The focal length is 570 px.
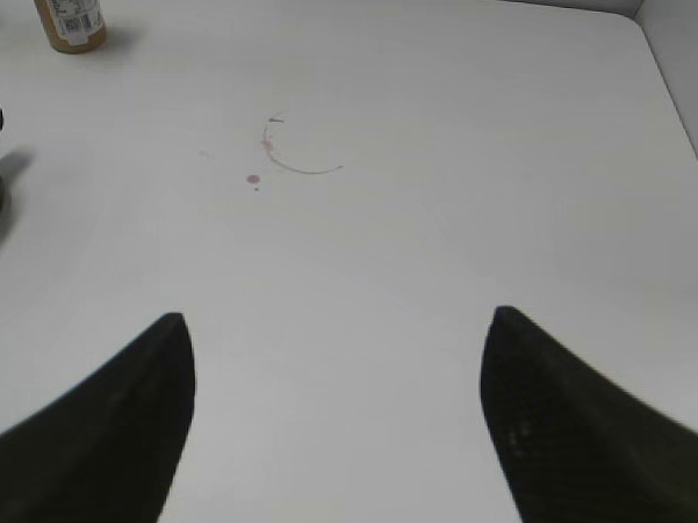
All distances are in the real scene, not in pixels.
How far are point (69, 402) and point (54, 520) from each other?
0.92 inches

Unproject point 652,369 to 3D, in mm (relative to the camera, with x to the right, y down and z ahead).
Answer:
(191, 68, 366)

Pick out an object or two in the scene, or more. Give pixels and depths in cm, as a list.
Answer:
- wall [671, 50]: 54.5 cm

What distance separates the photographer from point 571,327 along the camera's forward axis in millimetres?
379

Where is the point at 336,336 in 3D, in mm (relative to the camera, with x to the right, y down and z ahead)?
(-8, 48, 362)

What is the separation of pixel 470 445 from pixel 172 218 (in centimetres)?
25.0

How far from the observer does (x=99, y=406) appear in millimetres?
83

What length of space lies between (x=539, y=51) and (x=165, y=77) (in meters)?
0.361

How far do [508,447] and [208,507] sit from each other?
0.235 meters

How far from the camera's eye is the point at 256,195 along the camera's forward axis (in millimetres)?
426

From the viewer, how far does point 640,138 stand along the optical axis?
1.629 ft

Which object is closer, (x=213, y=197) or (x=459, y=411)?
(x=459, y=411)

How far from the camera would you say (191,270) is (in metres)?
0.383

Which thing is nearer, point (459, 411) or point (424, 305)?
point (459, 411)

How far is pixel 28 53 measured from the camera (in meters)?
0.505

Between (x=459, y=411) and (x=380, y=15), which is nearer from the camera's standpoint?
(x=459, y=411)

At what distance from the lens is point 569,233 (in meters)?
0.426

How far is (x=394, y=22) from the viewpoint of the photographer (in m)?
0.579
